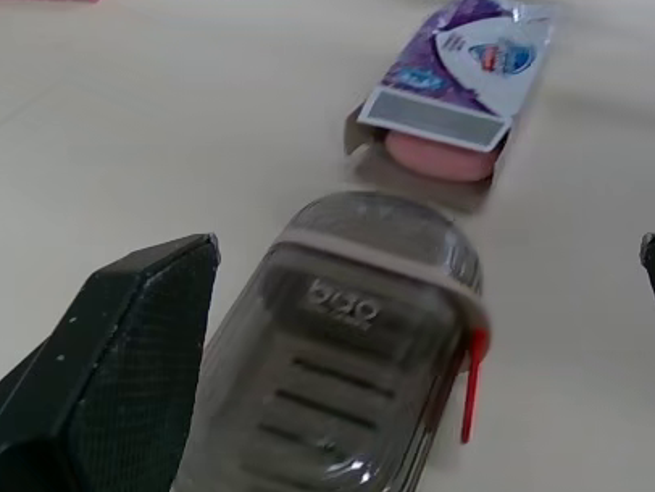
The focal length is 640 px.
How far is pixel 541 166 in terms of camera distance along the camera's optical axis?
0.278 metres

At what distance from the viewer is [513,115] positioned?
25.3 cm

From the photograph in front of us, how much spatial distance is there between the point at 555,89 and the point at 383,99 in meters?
0.123

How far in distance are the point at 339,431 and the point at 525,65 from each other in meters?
0.191

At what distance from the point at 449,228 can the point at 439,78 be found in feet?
0.297

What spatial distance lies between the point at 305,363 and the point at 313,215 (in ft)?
0.181

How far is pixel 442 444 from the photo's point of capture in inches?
7.32

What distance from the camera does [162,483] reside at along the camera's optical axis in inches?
3.09

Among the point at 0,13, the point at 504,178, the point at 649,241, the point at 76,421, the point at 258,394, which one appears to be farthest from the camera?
the point at 0,13

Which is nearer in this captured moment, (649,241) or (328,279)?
(649,241)

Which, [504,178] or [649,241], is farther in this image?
[504,178]

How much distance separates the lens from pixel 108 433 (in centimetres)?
6.6

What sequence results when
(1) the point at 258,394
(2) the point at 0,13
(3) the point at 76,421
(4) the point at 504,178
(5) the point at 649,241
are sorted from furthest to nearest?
(2) the point at 0,13 → (4) the point at 504,178 → (1) the point at 258,394 → (5) the point at 649,241 → (3) the point at 76,421

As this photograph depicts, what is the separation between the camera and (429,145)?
0.254 meters

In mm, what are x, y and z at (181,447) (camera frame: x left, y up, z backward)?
(19, -27, -86)

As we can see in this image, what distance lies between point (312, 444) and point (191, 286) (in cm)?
8.5

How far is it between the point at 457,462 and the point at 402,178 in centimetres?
13.1

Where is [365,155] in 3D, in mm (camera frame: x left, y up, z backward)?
(-18, 42, -288)

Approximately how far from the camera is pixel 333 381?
171 mm

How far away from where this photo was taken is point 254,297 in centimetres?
19.5

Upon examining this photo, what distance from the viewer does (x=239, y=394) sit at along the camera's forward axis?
0.175m

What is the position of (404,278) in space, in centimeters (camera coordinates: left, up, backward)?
(-2.3, -0.9, -18.7)

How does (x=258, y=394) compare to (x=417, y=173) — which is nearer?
(x=258, y=394)
